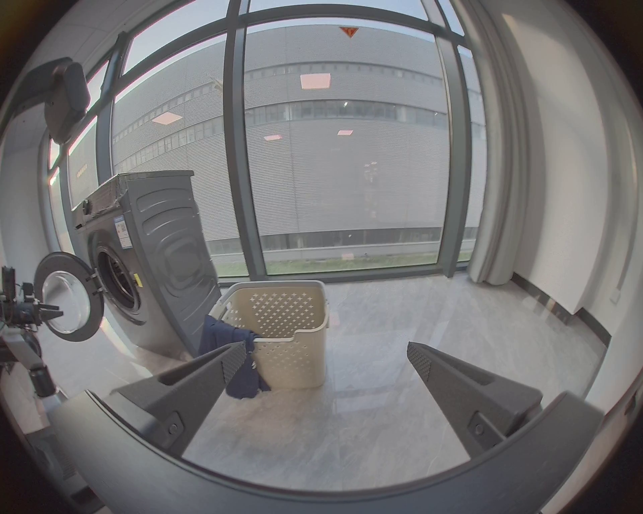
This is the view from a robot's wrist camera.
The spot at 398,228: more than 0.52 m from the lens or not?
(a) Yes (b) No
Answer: a
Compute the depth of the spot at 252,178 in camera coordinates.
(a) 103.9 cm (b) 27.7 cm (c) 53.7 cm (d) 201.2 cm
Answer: a
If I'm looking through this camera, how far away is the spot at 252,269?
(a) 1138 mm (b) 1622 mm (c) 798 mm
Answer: a
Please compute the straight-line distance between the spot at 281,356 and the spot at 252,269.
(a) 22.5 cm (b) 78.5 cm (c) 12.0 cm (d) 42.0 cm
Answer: b
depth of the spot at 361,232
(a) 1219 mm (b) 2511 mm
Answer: a
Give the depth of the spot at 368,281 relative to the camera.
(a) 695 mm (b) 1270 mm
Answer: b
